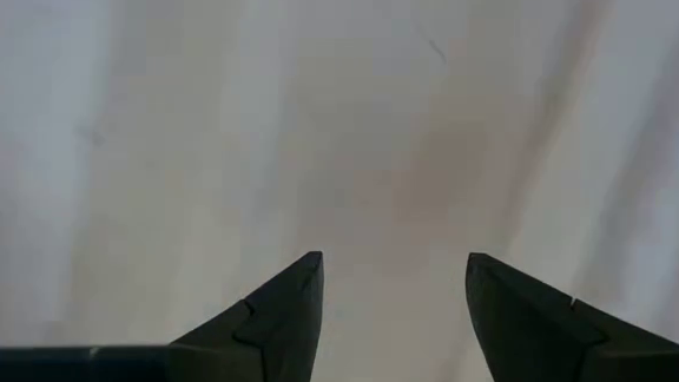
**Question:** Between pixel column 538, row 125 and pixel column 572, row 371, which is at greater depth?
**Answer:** Pixel column 538, row 125.

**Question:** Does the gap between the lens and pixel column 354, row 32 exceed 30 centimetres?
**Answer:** No.

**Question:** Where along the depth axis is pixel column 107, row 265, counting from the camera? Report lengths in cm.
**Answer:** 17.9 centimetres.

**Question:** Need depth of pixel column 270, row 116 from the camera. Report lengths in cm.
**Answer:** 16.7 centimetres.

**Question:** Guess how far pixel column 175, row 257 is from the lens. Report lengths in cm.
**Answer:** 17.8 centimetres.

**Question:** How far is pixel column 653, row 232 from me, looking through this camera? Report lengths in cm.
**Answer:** 17.5 centimetres.

